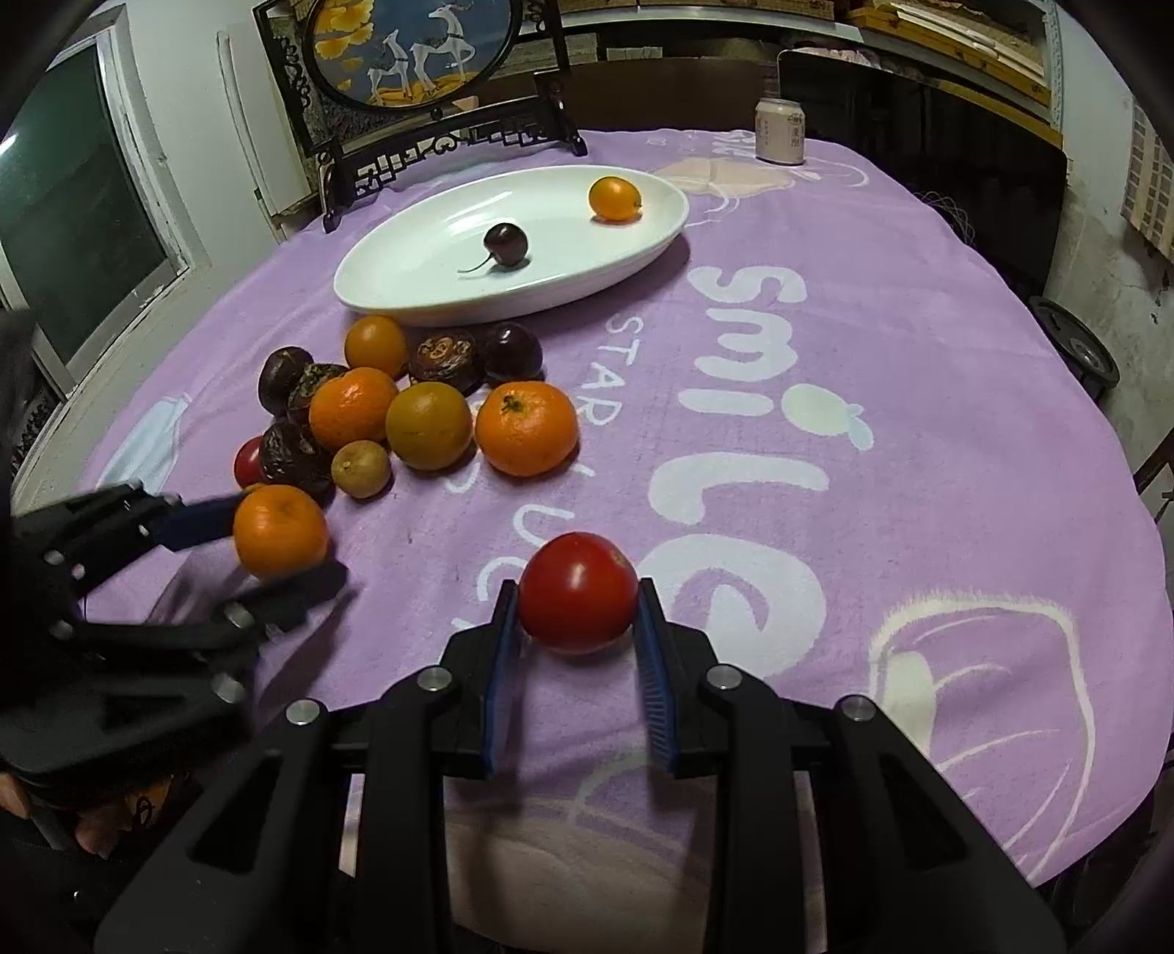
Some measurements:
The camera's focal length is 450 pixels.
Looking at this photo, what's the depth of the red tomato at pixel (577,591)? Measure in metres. 0.102 m
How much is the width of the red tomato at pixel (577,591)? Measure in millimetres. 29 mm
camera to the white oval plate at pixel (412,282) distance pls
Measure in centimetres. 29.2 cm
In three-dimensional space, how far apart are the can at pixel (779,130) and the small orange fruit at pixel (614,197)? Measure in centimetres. 33.1 cm
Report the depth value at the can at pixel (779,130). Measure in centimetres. 39.1 cm
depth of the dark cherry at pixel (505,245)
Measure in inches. 10.3 in
